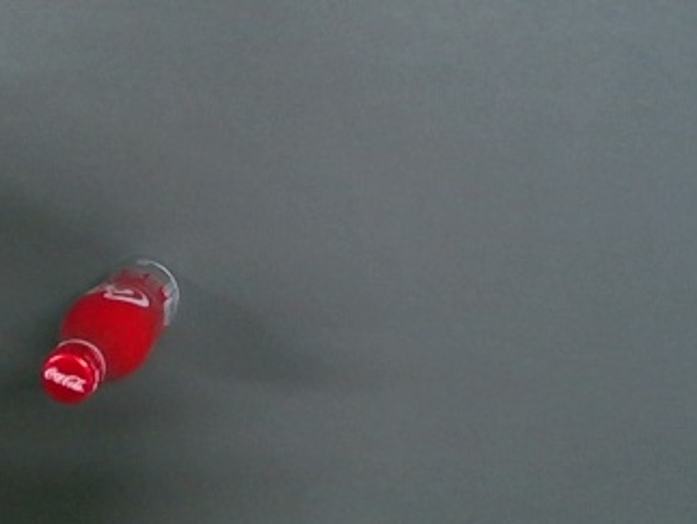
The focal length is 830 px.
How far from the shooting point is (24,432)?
0.593 meters

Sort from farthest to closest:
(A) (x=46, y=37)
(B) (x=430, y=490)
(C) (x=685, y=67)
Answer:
(B) (x=430, y=490), (C) (x=685, y=67), (A) (x=46, y=37)

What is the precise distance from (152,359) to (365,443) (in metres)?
0.167

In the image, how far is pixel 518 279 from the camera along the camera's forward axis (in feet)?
1.973

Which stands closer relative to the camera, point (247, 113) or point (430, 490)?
point (247, 113)

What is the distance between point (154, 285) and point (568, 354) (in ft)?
0.978

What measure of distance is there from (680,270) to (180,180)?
357 mm

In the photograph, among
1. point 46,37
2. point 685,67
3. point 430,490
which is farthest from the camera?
point 430,490

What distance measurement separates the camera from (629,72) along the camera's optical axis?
0.582 meters

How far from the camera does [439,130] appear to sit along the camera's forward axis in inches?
22.78

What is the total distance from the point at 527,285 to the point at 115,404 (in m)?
0.308

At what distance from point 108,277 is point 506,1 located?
0.331 metres

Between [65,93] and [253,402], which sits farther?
[253,402]

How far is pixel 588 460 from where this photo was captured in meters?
0.629

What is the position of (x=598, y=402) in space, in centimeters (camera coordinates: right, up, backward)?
(17.9, -10.2, -62.2)

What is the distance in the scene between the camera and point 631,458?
2.072ft

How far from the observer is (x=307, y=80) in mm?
566

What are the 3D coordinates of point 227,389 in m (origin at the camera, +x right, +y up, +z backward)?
(-0.089, -0.093, -0.599)

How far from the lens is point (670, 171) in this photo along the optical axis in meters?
0.596

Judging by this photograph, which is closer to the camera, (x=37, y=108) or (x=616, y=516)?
(x=37, y=108)

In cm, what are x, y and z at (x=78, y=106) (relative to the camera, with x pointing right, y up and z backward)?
(-18.6, 10.7, -55.6)

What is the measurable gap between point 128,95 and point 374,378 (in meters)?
0.264

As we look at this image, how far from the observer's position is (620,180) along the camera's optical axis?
59.5 centimetres
